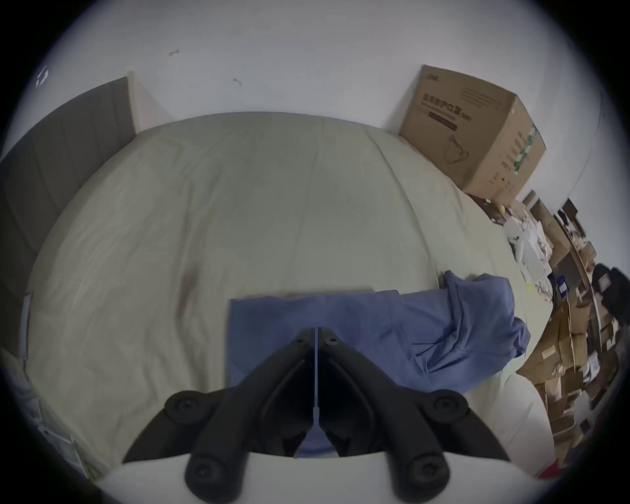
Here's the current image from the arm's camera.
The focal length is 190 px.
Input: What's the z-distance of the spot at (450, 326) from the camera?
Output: Around 19.3 cm.
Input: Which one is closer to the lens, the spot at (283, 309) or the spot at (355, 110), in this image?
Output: The spot at (283, 309).
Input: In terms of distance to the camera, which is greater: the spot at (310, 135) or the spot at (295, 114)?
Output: The spot at (295, 114).
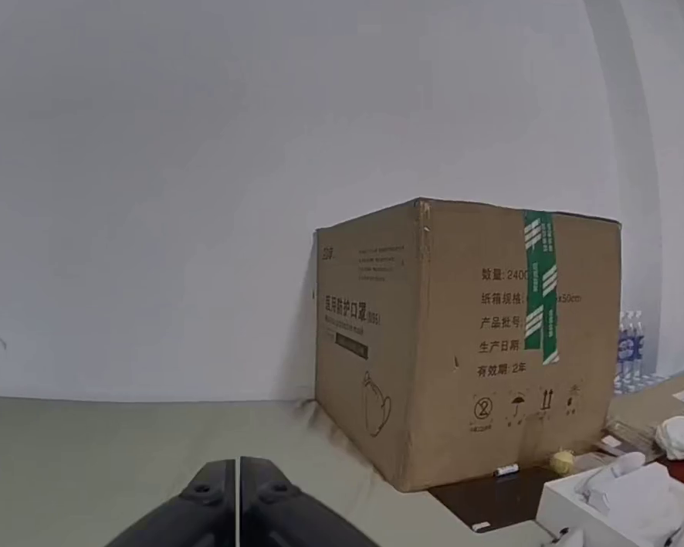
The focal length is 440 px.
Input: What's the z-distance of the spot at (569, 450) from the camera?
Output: Around 82.6 cm.
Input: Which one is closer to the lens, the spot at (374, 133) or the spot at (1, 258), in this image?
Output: The spot at (1, 258).
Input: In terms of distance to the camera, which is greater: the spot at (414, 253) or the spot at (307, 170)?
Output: The spot at (307, 170).
